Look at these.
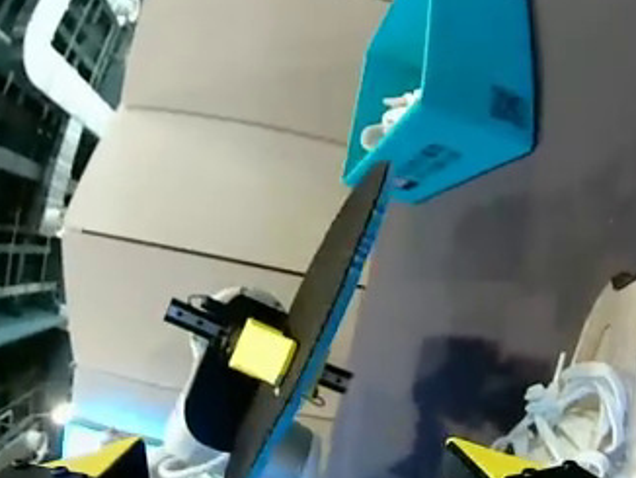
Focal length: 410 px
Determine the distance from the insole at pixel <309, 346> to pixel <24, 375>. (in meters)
8.48
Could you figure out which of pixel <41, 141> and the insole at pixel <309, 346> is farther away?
pixel <41, 141>
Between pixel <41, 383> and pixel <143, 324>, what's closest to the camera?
pixel <143, 324>
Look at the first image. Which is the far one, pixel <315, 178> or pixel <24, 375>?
pixel <24, 375>
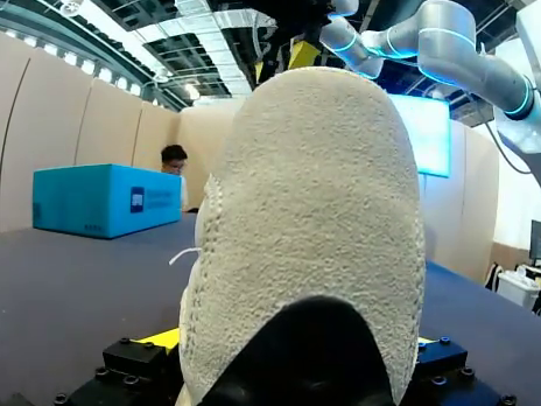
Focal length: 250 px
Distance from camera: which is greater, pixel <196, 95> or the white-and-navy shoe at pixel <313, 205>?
pixel <196, 95>
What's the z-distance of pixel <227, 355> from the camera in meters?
0.05
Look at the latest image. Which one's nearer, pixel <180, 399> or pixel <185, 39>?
pixel <180, 399>
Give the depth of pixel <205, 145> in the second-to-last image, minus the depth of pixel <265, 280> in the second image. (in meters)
1.83
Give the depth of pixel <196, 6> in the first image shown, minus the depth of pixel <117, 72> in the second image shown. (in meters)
-2.34
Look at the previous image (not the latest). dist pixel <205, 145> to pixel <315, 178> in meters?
0.55
